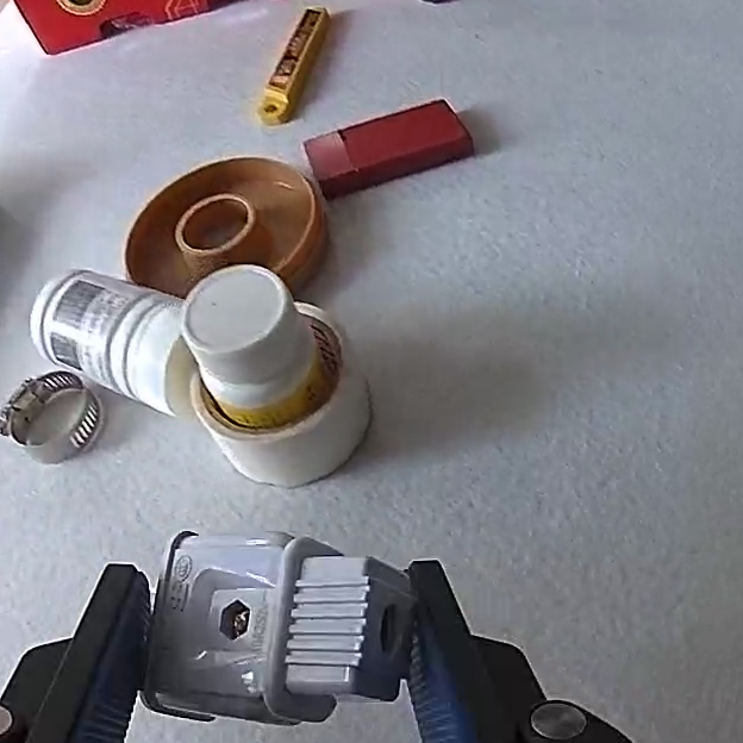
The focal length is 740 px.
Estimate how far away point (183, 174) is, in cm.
33.7
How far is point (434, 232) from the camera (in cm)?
27.4
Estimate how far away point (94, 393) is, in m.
0.277
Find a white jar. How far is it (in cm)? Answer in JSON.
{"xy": [102, 328], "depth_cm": 24.2}
